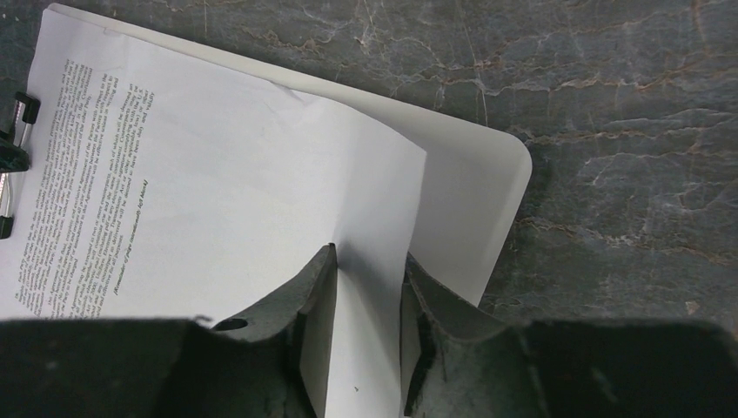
Query: Range to point (206, 260)?
(a) 20.5 cm (b) 45.2 cm
Result: a
Query: How far is the white clipboard near (486, 188) from where the picture was taken?
(a) 16.0 cm (b) 10.0 cm
Result: a
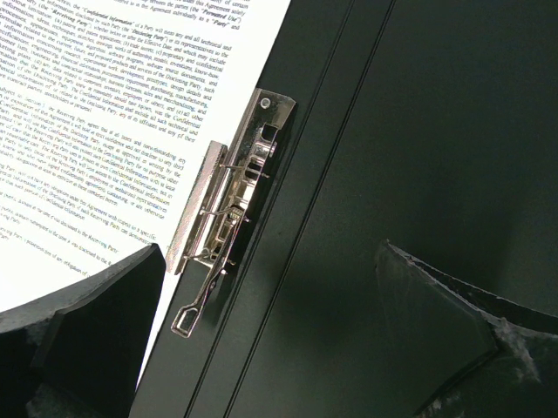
Query: Range to the clip near (232, 201)?
(a) 19.5 cm (b) 40.6 cm (c) 28.1 cm
Result: a
Query: How far is point (327, 302) from where the picture was taken?
(a) 18.2 cm (b) 10.0 cm
Result: a
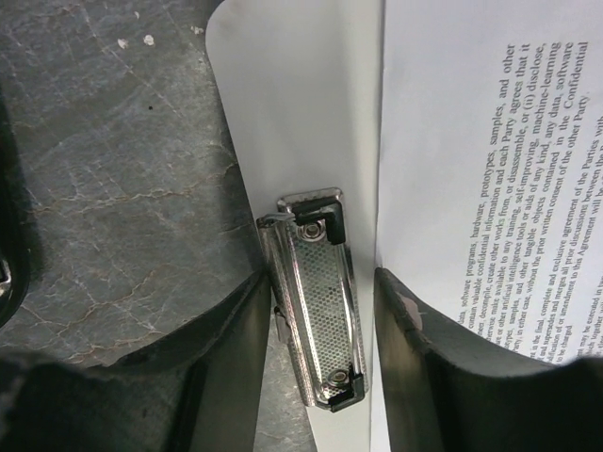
Query: Range to the metal clip near (315, 297)?
(a) 7.6 cm (b) 14.5 cm
Result: b
Query: How far is the files near (532, 169) from where the picture was taken?
(a) 28.0 cm (b) 6.1 cm (c) 60.0 cm (d) 13.1 cm
Result: d
